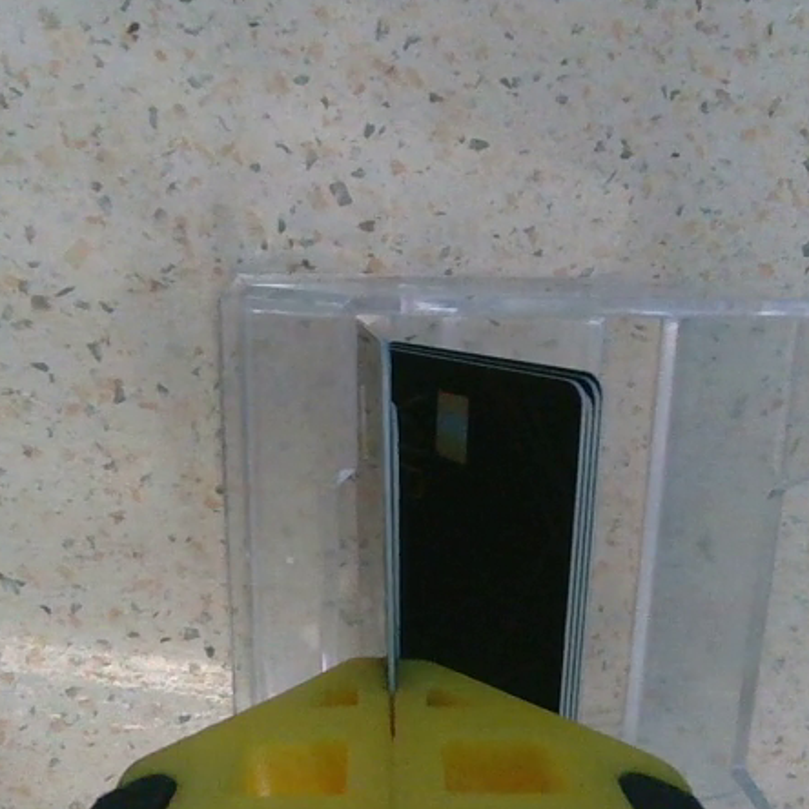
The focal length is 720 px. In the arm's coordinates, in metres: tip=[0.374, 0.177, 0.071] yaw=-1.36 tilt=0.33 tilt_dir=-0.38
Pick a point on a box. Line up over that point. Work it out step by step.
Box: pixel (775, 602)
Spot straight below the gripper: (339, 548)
Gap right in the image ~ 0.106 m
Gap up in the image ~ -0.023 m
Image right, in the arm's axes = (cos(yaw), sin(yaw)) = (cos(-1.36), sin(-1.36)) = (0.209, -0.978)
Image up, in the arm's axes = (-sin(yaw), cos(yaw)) = (0.978, 0.209)
Move = gap right * image right + gap up * image up = 0.106 * (0.209, -0.978) + (-0.023) * (0.978, 0.209) = (0.000, -0.108) m
Target = tip + move = (0.374, 0.177) + (0.000, -0.108) = (0.374, 0.069) m
Distance to move = sqrt(0.000**2 + (-0.108)**2) = 0.108 m
Lined up to begin with (within 0.02 m)? 0.108 >= 0.02, so no
